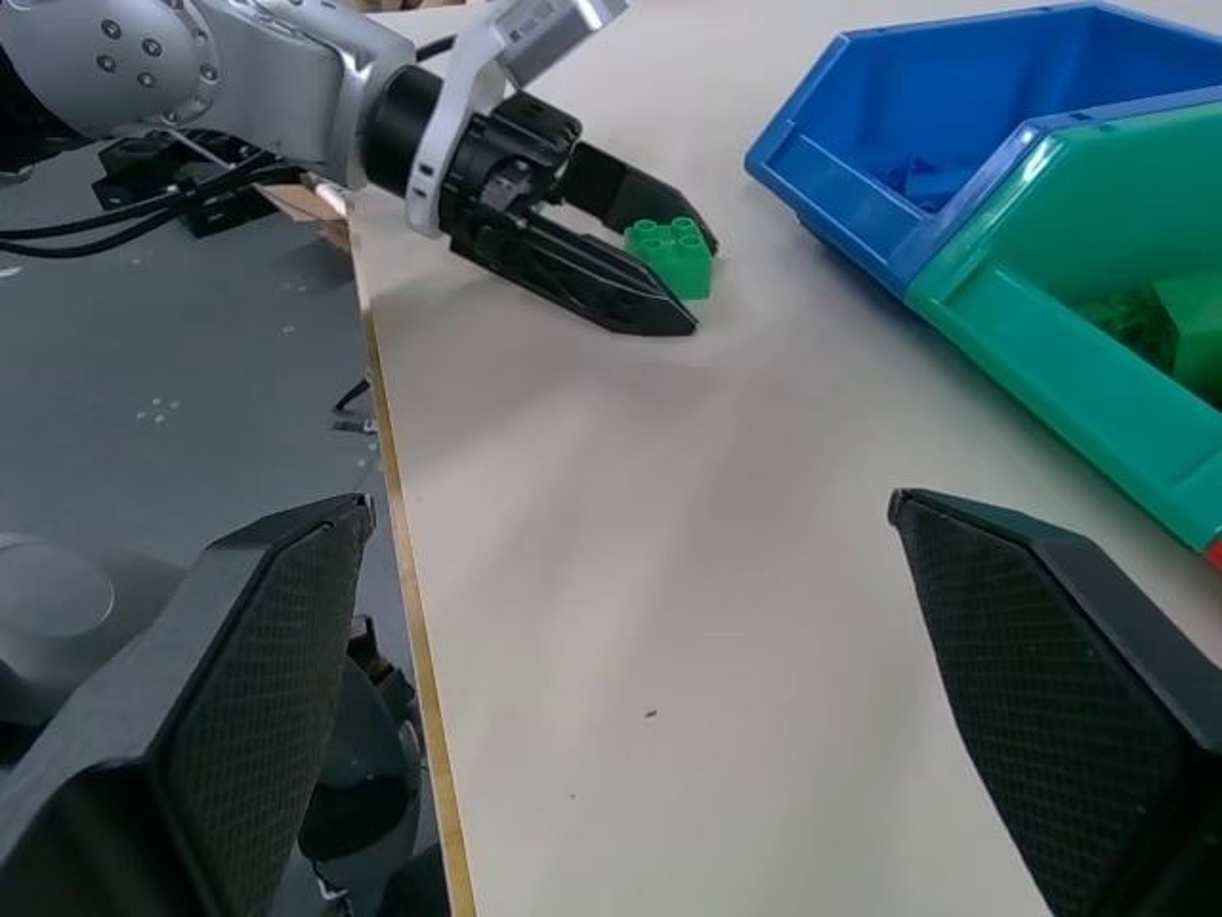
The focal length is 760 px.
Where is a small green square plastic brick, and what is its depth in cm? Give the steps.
Pixel: (673, 249)
Edge pixels: (640, 258), (711, 258)
Size in the image = 711 − 640 = 71 px
Actual size ≈ 2.8 cm
Depth = focal length × actual size / size in the image = 760 × 2.8 / 71 = 30.0 cm
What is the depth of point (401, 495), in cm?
24.6
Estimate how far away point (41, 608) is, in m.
0.327
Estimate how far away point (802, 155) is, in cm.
31.5
